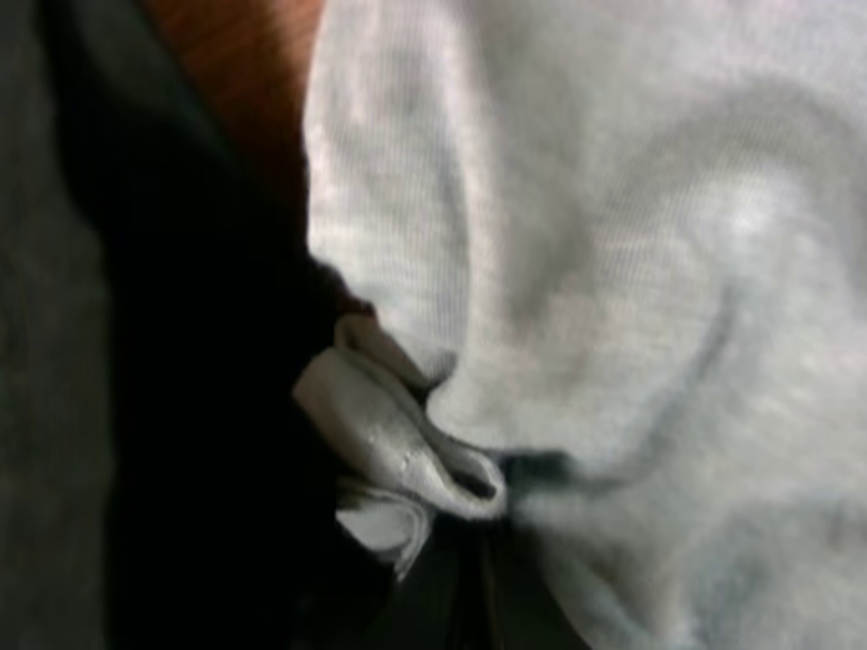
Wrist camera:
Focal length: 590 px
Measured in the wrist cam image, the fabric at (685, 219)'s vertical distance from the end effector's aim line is 5.2 centimeters up.
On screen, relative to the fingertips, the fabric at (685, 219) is higher.
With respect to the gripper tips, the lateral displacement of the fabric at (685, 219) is 2.7 centimeters to the right.
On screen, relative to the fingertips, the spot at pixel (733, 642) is lower.
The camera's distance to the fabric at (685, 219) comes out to 7.3 centimeters.
